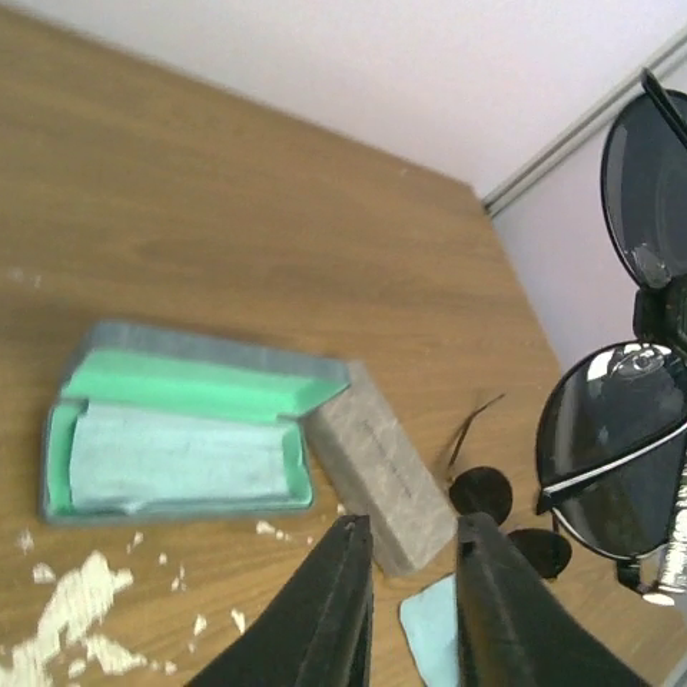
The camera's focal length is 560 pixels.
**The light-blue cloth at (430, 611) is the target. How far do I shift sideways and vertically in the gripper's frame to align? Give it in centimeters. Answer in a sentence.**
To center the light-blue cloth at (430, 611) on the tool axis, the gripper moves 1.4cm to the right and 29.0cm down.

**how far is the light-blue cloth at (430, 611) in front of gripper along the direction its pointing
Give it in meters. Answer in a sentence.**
Only counting the approach direction, the light-blue cloth at (430, 611) is forward of the fingertip plane by 0.226m.

